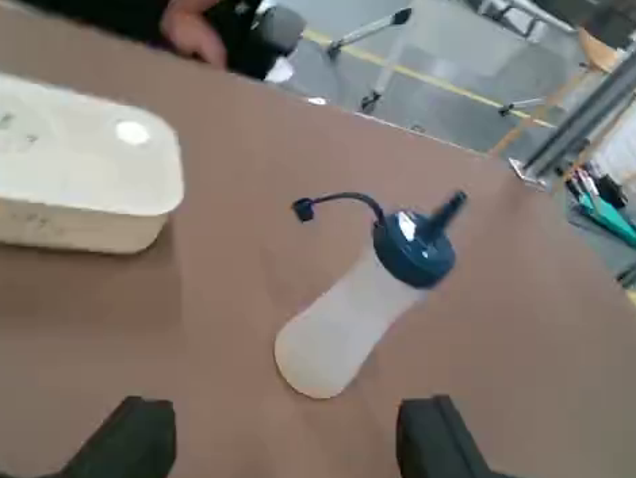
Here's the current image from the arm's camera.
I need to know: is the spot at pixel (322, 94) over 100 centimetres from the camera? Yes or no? Yes
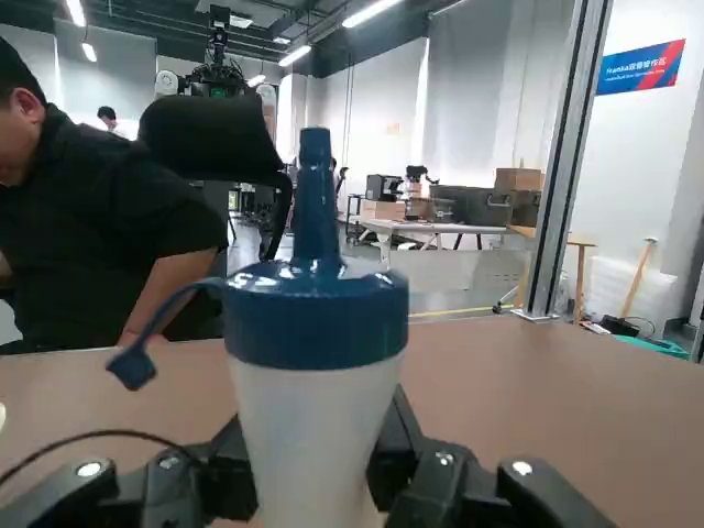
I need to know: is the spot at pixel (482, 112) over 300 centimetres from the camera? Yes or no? Yes
